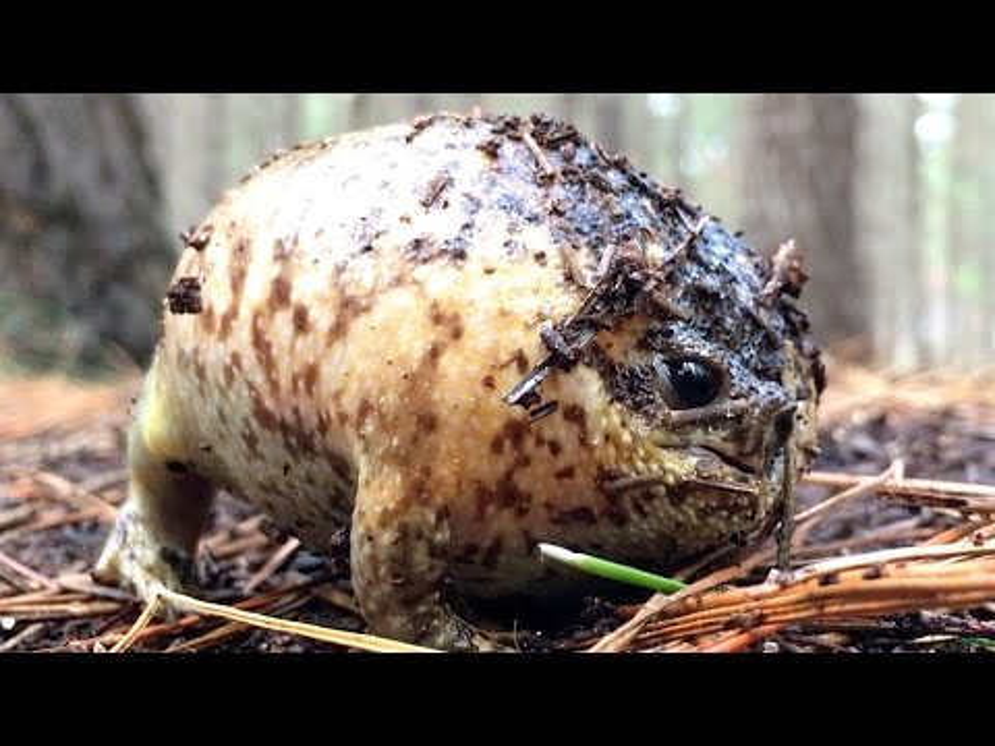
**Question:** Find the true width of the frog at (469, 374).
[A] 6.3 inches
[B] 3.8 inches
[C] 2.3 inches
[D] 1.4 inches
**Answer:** [D] 1.4 inches

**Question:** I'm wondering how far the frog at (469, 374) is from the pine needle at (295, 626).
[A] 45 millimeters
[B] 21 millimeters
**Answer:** [B] 21 millimeters

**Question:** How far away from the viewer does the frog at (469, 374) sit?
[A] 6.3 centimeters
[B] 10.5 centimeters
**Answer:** [B] 10.5 centimeters

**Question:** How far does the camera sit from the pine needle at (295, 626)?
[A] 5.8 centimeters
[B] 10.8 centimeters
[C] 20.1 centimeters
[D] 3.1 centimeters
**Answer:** [B] 10.8 centimeters

